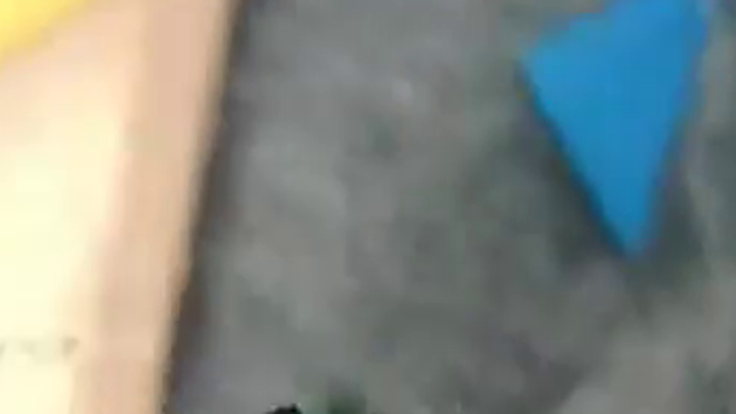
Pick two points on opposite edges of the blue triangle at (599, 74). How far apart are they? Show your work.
Physical size ≈ 2.5 cm
Endpoints: (529, 52), (692, 104)
Size in the image = √((692 - 529)² + (104 - 52)²) = 171 px
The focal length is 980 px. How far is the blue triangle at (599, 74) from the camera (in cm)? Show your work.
Distance = focal length · physical size / size in the image = 980 · 2.5 / 171 = 14.3 cm
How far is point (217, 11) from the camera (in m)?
0.141
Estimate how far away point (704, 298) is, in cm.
15.6
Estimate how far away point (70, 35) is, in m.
0.143
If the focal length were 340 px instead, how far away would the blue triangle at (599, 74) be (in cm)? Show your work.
Distance = focal length · physical size / size in the image = 340 · 2.5 / 171 = 5.0 cm
